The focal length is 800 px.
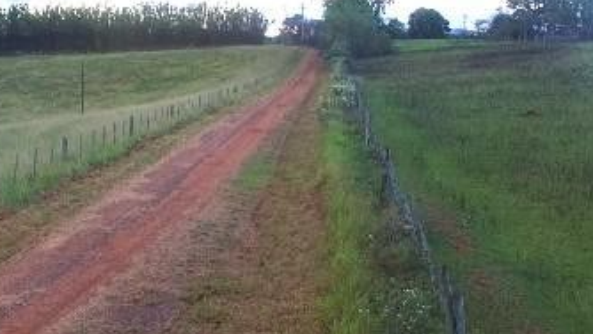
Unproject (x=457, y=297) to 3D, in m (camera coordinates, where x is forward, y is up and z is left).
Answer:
(10.80, -1.72, -2.09)

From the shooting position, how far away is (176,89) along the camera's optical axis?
250 ft

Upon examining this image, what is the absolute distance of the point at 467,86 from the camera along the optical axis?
61.9 m

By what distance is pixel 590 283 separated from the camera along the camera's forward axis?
17.1 meters

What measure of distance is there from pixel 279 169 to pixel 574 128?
17.5m

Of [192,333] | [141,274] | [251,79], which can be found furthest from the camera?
[251,79]

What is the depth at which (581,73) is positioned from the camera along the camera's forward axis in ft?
215

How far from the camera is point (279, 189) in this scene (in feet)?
82.3

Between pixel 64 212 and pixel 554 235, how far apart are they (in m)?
12.8

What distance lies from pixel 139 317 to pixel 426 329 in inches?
198

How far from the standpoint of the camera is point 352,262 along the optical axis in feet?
51.9

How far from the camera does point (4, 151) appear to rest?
33.3m

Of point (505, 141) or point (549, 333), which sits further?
point (505, 141)

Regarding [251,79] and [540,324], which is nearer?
[540,324]

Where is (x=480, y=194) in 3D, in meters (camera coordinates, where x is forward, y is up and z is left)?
(25.02, -0.83, -5.55)

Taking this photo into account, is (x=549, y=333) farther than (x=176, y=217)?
No

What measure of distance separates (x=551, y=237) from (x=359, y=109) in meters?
22.0

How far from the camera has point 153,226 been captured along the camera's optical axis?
20.1 metres

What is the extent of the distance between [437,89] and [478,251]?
42.0 meters

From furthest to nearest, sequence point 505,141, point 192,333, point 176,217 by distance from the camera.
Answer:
point 505,141 → point 176,217 → point 192,333

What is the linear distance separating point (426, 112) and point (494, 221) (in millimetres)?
24604

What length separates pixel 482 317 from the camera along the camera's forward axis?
49.5 feet

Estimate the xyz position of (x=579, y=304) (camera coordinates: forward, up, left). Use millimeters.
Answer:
(15920, -2626, -5368)
